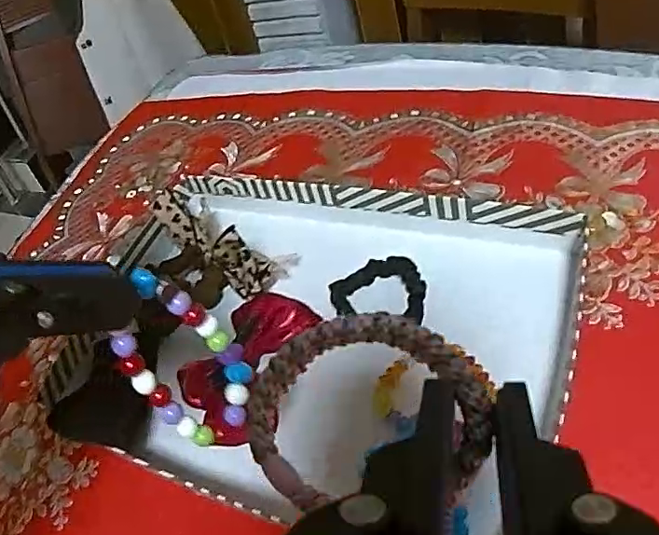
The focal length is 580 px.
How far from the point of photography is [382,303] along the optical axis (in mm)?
373

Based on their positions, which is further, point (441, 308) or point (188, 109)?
point (188, 109)

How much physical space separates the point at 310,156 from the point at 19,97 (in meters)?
0.996

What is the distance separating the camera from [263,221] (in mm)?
460

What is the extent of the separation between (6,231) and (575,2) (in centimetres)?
221.4

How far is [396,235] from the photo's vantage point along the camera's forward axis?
40.8 cm

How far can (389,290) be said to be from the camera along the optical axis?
37.8 cm

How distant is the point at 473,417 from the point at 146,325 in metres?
0.327

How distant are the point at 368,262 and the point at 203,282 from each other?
123 millimetres

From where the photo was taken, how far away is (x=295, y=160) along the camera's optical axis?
510 millimetres

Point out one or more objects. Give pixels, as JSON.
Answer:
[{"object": "brown braided bracelet", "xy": [342, 341]}]

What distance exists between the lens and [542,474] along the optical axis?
85 millimetres

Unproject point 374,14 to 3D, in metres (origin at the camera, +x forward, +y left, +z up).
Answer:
(1.106, -0.075, 0.524)

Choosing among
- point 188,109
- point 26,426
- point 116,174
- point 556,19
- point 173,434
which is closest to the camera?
point 173,434

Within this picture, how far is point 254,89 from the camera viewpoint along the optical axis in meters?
0.626

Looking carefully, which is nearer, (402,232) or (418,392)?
(418,392)

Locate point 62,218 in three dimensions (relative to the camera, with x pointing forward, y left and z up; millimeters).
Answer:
(564, 289, 48)

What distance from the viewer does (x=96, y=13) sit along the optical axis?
94.0 centimetres
